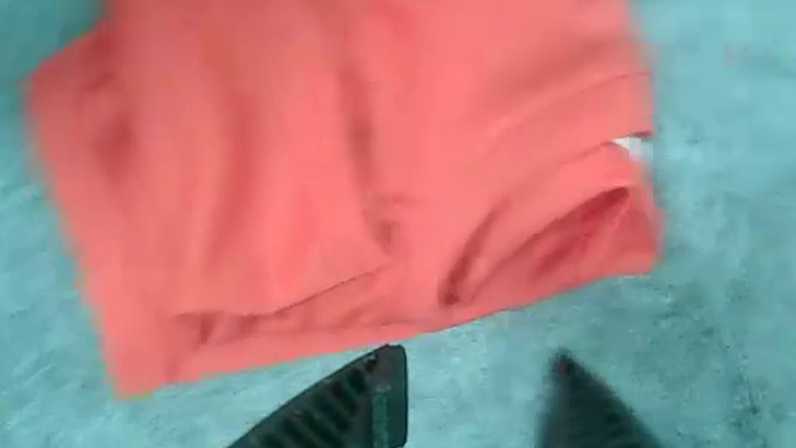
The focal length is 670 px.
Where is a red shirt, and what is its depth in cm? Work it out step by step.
Location: (336, 140)
Opposite edges: (42, 162), (637, 40)
Span in the image = sqrt((637 - 42)^2 + (162 - 40)^2) = 607 px
Physical span: about 18.6 cm
Depth = focal length * physical span / span in the image = 670 * 18.6 / 607 = 20.5 cm
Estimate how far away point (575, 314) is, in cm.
23.5
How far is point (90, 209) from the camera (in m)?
0.207
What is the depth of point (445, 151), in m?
0.216
